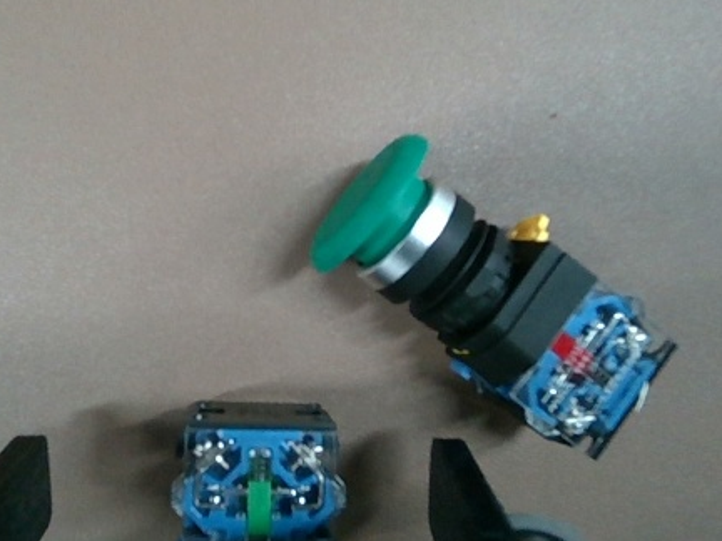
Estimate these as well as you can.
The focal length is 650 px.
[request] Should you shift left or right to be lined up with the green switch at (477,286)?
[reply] Right.
